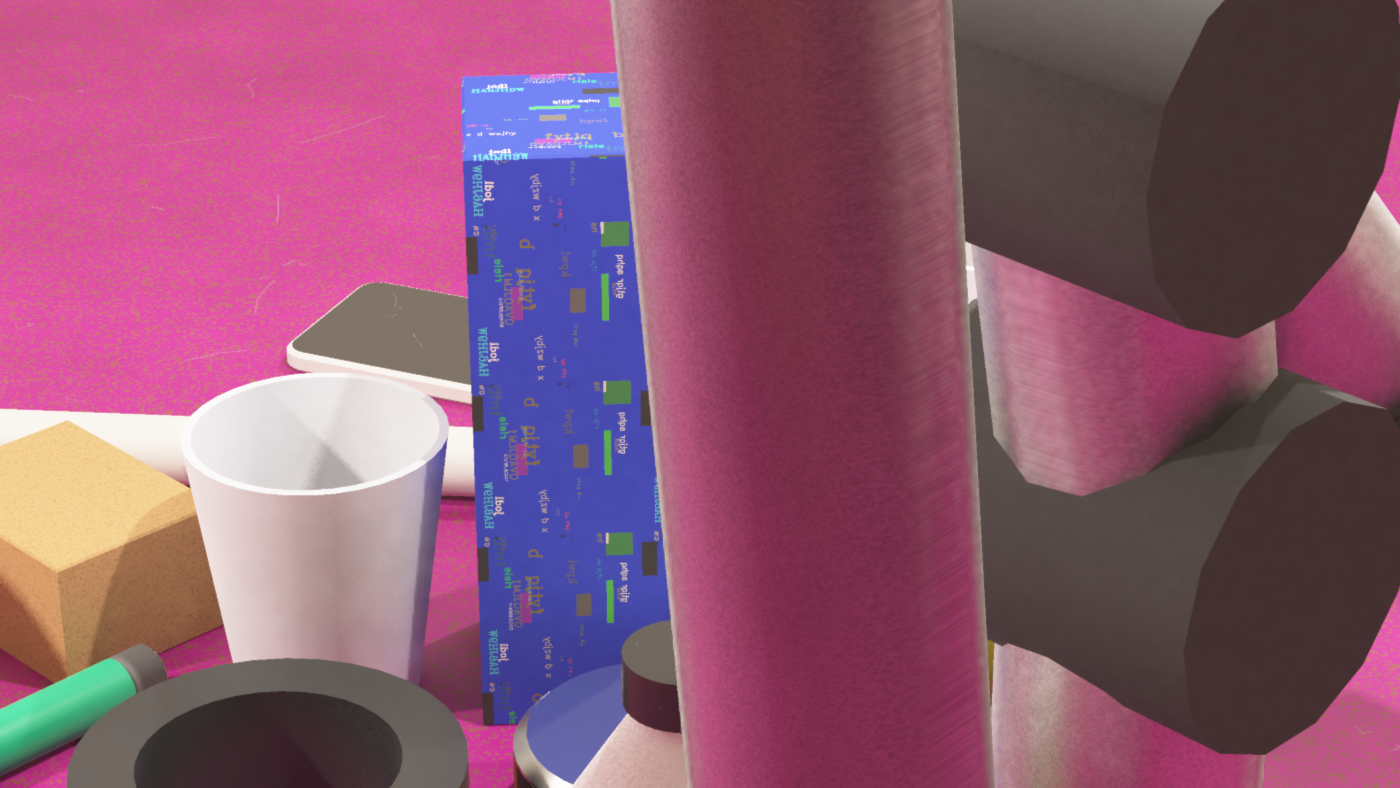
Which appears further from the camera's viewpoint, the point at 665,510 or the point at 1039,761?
the point at 1039,761

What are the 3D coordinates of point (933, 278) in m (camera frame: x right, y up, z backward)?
(0.036, 0.018, -0.506)

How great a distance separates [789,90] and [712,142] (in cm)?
1.5

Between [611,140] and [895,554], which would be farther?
[611,140]

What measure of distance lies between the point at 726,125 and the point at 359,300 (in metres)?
0.84

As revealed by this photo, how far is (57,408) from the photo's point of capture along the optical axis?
4.093 ft

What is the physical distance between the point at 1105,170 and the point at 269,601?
417 millimetres

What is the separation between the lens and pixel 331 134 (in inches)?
58.67

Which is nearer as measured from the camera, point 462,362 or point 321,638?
point 321,638

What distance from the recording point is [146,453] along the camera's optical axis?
1.18 metres

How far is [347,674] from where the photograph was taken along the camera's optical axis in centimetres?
98.5

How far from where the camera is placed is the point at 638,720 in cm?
77.1

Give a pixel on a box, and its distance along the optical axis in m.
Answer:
(556, 387), 0.997 m

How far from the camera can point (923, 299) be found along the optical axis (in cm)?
50.6

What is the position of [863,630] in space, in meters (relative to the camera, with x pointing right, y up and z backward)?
(0.026, -0.037, -0.520)

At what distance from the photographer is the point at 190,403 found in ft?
4.11

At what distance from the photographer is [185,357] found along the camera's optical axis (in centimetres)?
128.7

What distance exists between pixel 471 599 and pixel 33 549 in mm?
150
